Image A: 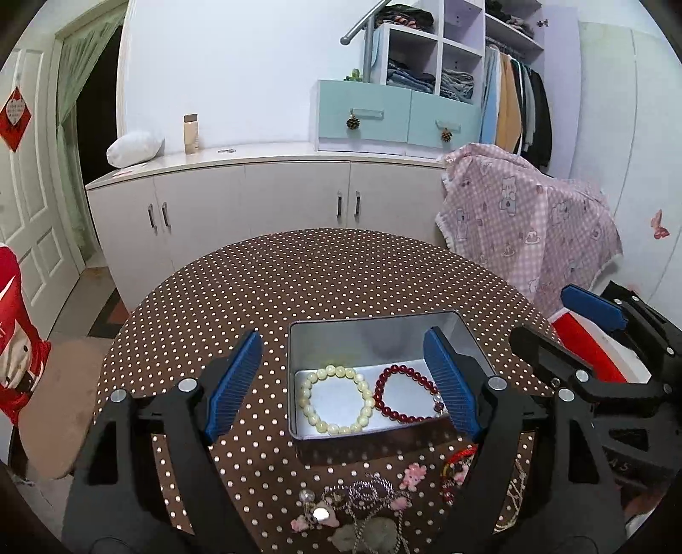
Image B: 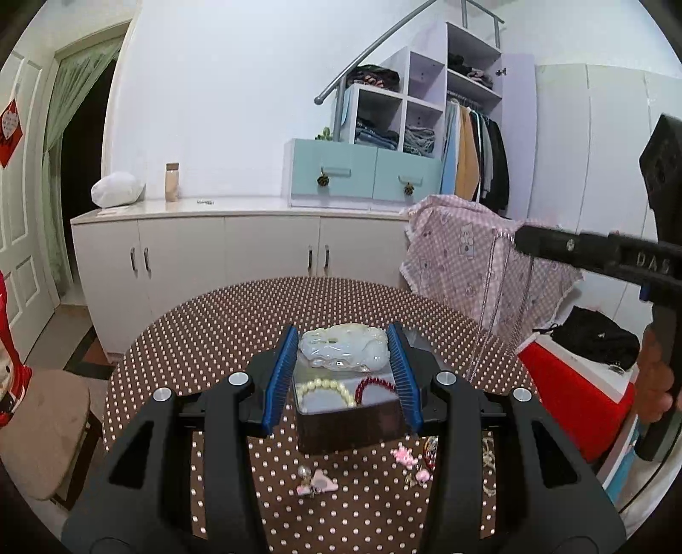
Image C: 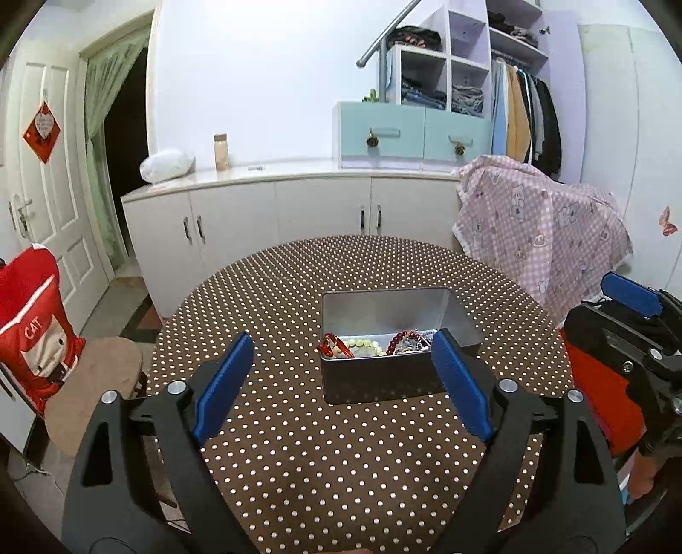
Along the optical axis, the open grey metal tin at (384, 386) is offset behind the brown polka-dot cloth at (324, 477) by 0.06 m.
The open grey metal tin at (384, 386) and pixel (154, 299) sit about 1.38 m from each other.
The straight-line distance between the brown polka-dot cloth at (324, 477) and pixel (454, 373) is 0.15 m.
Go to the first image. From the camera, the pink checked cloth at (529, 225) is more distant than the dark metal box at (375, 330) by 0.45 m.
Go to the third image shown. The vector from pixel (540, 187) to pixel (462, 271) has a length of 0.57 m.
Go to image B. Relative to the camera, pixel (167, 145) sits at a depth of 1.08 m.
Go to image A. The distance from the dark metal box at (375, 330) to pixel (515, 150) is 1.25 m.
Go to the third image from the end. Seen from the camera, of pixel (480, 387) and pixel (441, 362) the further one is pixel (441, 362).
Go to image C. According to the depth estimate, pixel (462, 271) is 0.43 m from the camera.
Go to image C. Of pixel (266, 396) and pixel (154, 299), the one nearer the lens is pixel (266, 396).
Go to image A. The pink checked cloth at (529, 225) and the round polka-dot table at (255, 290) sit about 0.77 m from each other.
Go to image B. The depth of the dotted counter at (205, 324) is 0.35 m.
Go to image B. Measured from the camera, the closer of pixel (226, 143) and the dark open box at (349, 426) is the dark open box at (349, 426).
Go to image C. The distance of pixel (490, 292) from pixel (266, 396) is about 0.35 m.
